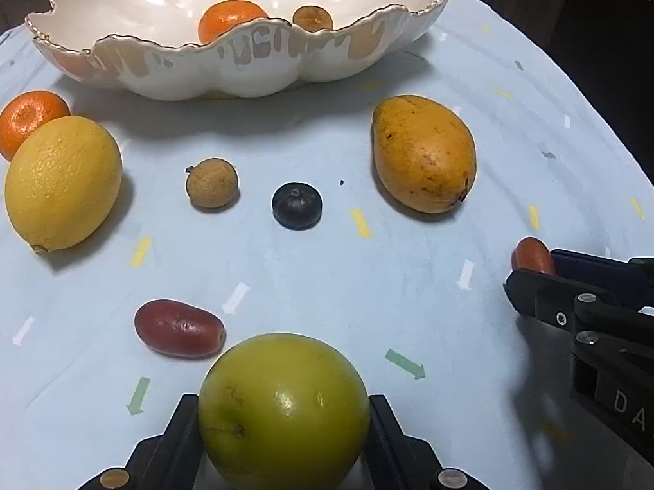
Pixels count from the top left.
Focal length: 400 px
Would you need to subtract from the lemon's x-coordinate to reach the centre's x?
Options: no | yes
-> no
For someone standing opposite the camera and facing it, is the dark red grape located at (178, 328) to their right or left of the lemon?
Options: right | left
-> left
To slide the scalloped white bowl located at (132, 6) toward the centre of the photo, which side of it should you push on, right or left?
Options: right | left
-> left
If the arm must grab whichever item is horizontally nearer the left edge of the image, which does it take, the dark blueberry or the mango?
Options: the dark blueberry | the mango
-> the dark blueberry
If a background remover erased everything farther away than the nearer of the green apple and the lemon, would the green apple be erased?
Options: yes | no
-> no
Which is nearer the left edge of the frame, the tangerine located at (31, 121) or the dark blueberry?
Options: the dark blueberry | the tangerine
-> the tangerine
